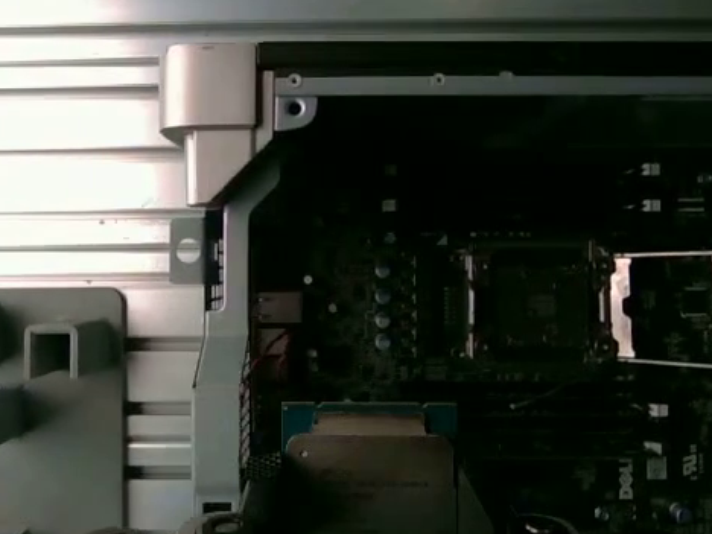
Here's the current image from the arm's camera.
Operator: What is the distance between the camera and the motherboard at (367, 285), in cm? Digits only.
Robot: 35.5
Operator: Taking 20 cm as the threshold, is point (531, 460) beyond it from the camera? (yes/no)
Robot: yes
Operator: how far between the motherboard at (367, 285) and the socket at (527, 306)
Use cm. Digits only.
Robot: 9.3
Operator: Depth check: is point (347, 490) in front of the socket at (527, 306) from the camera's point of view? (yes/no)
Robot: yes
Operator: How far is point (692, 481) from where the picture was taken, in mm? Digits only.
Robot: 361
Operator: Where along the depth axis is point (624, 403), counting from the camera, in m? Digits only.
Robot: 0.356
